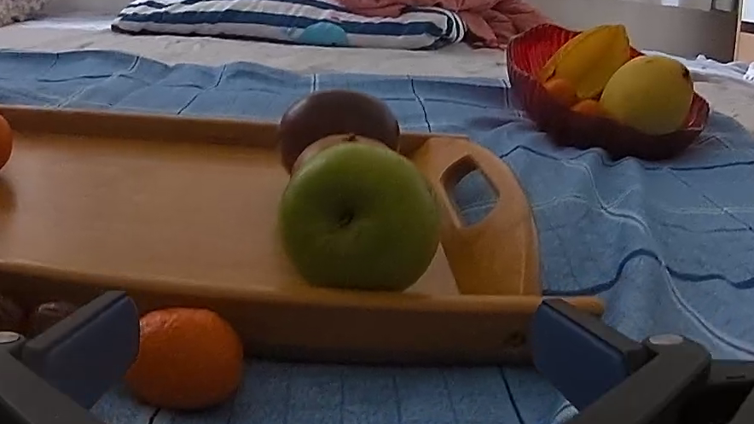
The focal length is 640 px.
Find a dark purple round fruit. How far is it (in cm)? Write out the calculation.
Position in the image: (318, 115)
Opposite edges: (279, 136), (393, 112)
Size in pixels = sqrt((393 - 279)**2 + (136 - 112)**2) = 116 px
True size ~ 6.1 cm
Distance = focal length * true size / size in pixels = 640 * 6.1 / 116 = 33.7 cm
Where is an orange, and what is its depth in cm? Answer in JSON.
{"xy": [190, 357], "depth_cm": 17.3}
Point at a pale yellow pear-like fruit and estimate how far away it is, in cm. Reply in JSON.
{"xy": [650, 92], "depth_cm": 51.7}
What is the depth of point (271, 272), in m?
0.262
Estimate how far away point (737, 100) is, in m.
0.886
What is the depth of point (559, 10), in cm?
175.8
